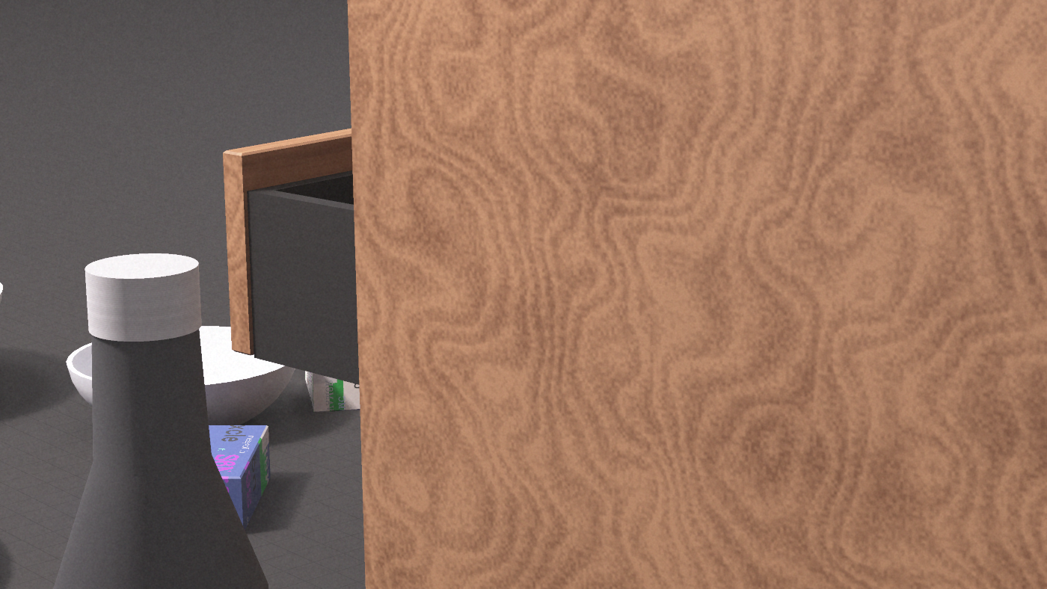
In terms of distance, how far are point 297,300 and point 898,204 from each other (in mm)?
313

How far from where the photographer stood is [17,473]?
114.9 cm

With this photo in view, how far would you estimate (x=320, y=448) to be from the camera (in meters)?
1.185

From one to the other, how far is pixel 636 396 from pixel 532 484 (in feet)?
0.214

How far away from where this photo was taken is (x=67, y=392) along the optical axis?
51.00 inches

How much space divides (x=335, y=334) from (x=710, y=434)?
0.685 feet

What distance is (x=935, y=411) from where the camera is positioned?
2.212 ft

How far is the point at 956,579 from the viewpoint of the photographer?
0.681 meters

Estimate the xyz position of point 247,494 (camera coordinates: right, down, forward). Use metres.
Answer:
(-0.134, 0.098, 1.065)

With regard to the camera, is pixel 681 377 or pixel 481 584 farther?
pixel 481 584

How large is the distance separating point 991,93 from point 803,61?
67mm

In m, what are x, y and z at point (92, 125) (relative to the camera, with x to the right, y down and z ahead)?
(-0.445, -0.174, 2.255)

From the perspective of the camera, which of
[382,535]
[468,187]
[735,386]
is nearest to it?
[735,386]

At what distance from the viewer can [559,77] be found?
0.753 meters

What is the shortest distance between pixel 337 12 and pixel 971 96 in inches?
105.00

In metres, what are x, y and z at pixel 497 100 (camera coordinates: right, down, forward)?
(-0.009, -0.069, 0.775)

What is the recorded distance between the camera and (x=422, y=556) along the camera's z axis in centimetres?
84.6

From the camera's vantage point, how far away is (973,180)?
650 mm

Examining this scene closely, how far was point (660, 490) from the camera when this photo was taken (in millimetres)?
757

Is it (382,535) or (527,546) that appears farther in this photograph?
(382,535)

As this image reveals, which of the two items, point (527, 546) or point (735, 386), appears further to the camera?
point (527, 546)

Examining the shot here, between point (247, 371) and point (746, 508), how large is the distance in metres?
0.587

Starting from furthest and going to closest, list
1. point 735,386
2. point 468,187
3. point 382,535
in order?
point 382,535 > point 468,187 > point 735,386
